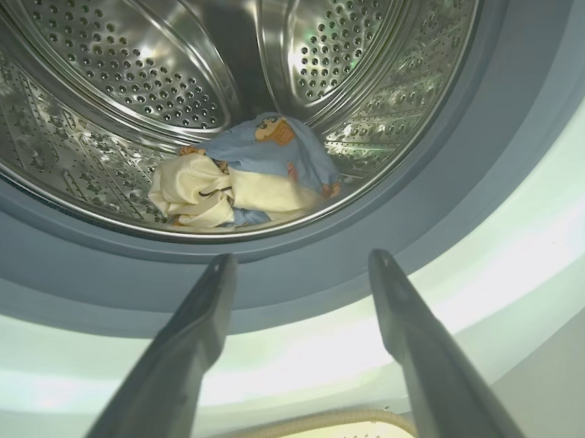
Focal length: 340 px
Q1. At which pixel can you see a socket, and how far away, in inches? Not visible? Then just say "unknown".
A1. unknown

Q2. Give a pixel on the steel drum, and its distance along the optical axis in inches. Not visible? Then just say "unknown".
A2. column 245, row 61, 17 in

